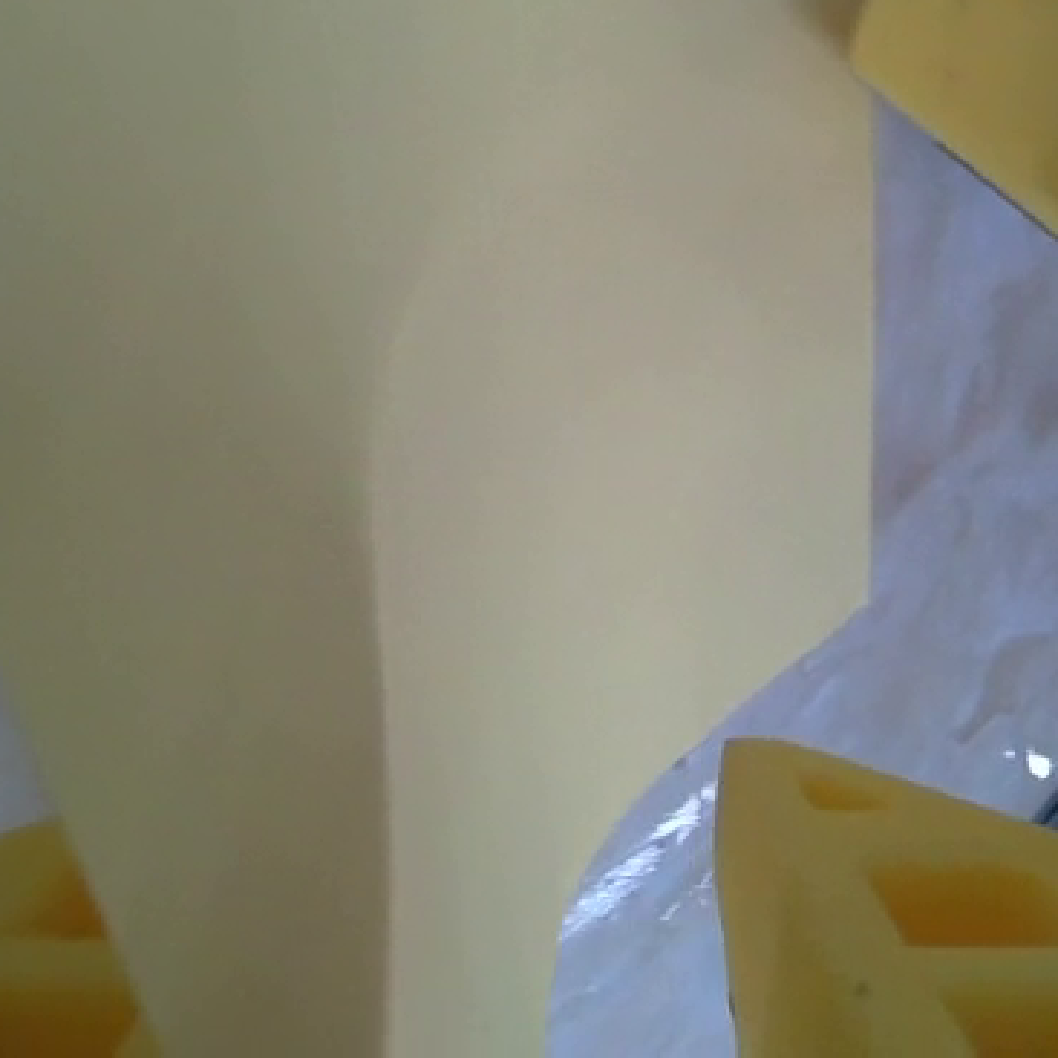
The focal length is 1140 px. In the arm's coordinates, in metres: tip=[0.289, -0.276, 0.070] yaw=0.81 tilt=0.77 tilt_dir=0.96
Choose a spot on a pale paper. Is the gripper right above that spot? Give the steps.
Pale paper: at (289, 108)
Spot straight below the gripper: (236, 559)
Offset right in the picture ≈ 0.012 m
Offset up in the picture ≈ 0.050 m
Picture right, in the arm's axes = (cos(yaw), sin(yaw)) = (cos(0.81), sin(0.81)) = (0.689, 0.724)
Picture up, in the arm's axes = (-sin(yaw), cos(yaw)) = (-0.724, 0.689)
Move = offset right × picture right + offset up × picture up = 0.012 × (0.689, 0.724) + 0.050 × (-0.724, 0.689) = (-0.028, 0.043) m
New position = tip + move = (0.289, -0.276) + (-0.028, 0.043) = (0.261, -0.233) m
Distance to move = √((-0.028)² + 0.043²) = 0.051 m
Lined up (within 0.02 m)? 0.051 ≥ 0.02, so no
